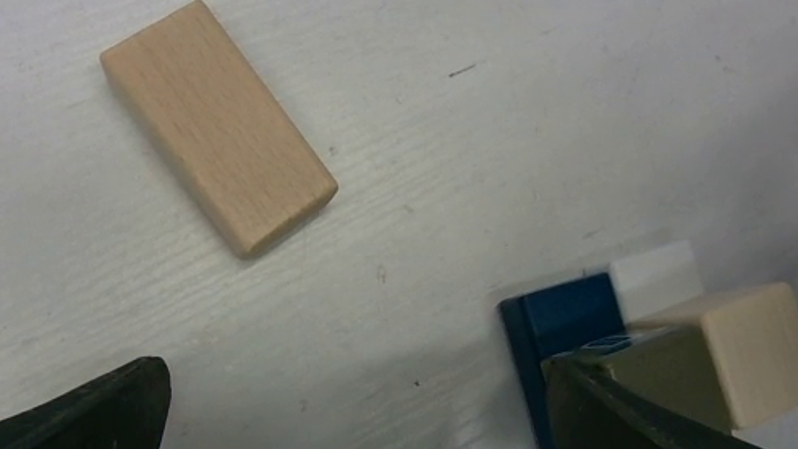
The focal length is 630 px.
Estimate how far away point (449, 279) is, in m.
0.189
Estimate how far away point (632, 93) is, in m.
0.217
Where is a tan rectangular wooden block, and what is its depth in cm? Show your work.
Position in the image: (183, 76)
Edge pixels: (146, 27), (292, 227)
Size in the image = √((292 - 146)² + (227 - 27)²) = 248 px
Real size ≈ 6.0 cm
Distance from the camera = focal length · real size / size in the image = 630 · 6.0 / 248 = 15.2 cm
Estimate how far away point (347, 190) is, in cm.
18.4
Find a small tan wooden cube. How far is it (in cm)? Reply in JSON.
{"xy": [755, 334], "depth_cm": 16.1}
